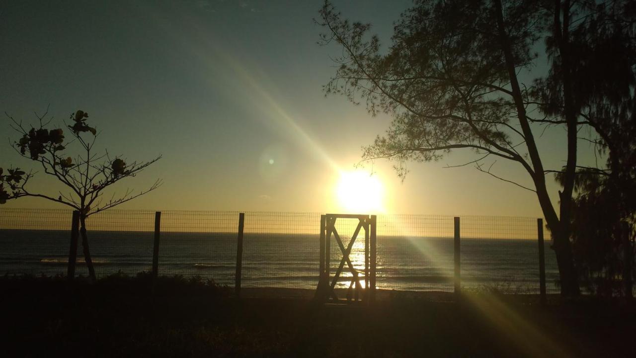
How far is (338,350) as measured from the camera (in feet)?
20.7

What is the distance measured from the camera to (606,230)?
9.62m

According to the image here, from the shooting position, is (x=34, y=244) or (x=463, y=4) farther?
(x=34, y=244)

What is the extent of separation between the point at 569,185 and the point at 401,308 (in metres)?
6.16

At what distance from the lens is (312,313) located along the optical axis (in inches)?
334

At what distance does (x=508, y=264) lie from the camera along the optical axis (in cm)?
3666

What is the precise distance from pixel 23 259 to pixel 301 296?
3072cm

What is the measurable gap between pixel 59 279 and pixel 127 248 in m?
45.6

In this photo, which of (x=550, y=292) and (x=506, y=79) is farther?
(x=550, y=292)

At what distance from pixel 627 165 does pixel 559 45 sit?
361 centimetres

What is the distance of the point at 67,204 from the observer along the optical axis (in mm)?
10734

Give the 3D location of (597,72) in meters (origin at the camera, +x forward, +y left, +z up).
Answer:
(10.64, -6.93, 2.64)

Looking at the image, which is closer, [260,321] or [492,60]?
[260,321]

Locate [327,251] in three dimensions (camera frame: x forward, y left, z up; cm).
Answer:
(976, -21, -164)

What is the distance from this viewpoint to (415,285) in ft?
77.5

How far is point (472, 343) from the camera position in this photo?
23.2ft

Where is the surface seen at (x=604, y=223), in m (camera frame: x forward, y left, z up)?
(9.61, -6.41, -1.01)

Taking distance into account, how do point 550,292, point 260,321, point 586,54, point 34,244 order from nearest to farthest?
point 260,321
point 586,54
point 550,292
point 34,244

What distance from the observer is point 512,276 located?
2548 cm

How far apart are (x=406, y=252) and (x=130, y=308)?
40.6 m

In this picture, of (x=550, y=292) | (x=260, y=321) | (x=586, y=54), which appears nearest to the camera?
(x=260, y=321)

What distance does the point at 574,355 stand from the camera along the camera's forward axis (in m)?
6.55

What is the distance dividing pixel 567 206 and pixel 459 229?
3.64 meters
